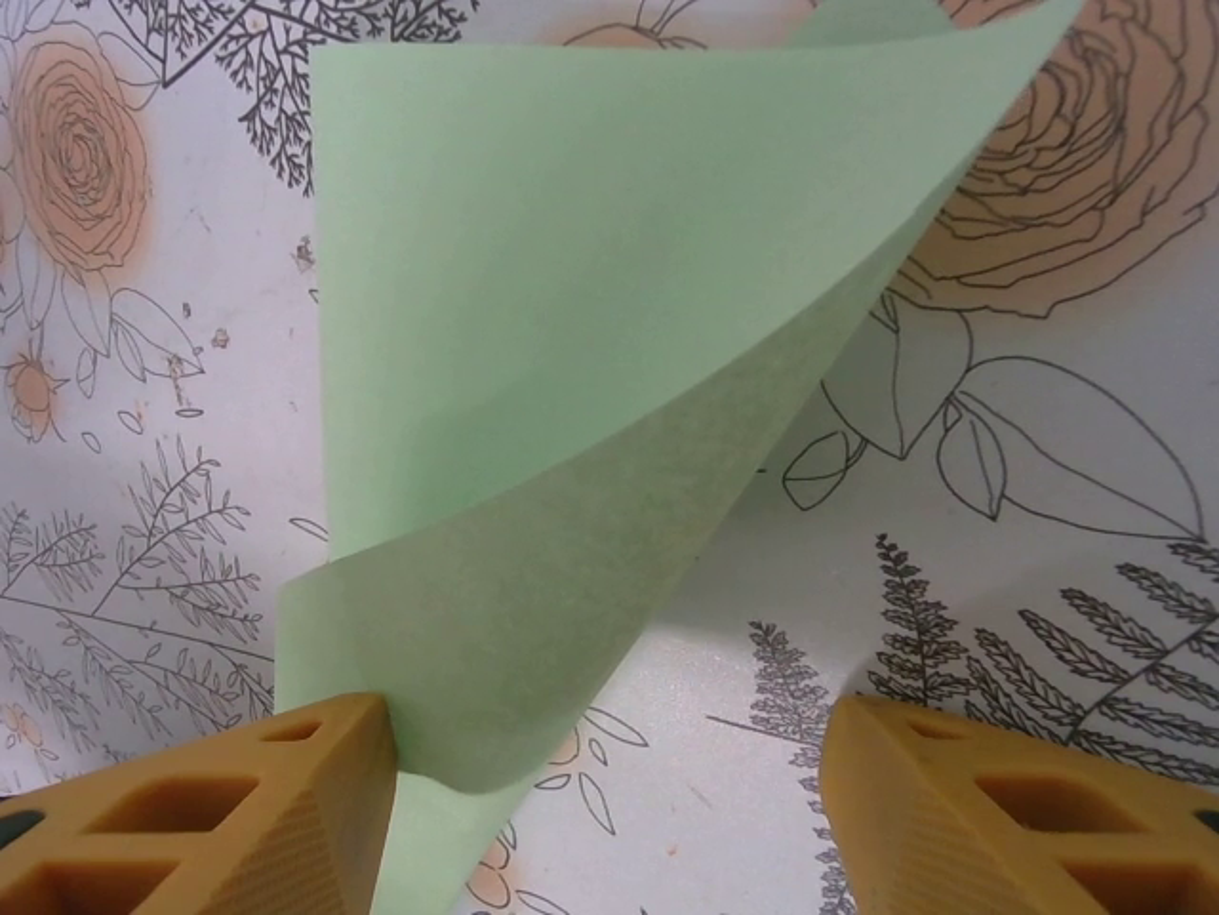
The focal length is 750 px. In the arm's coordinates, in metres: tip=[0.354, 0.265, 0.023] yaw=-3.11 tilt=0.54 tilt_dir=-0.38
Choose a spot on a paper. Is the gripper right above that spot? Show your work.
Paper: at (572, 401)
Spot straight below the gripper: (654, 687)
Gap right in the picture ≈ -0.007 m
Gap up in the picture ≈ 0.040 m
Picture right, in the arm's axes = (cos(yaw), sin(yaw)) = (cos(-3.11), sin(-3.11)) = (-1.000, -0.032)
Picture up, in the arm's axes = (-sin(yaw), cos(yaw)) = (0.032, -1.000)
Move = gap right × picture right + gap up × picture up = -0.007 × (-1.000, -0.032) + 0.040 × (0.032, -1.000) = (0.008, -0.040) m
New position = tip + move = (0.354, 0.265) + (0.008, -0.040) = (0.362, 0.225) m
Distance to move = √(0.008² + (-0.040)²) = 0.041 m
Lined up (within 0.02 m)? 0.041 ≥ 0.02, so no
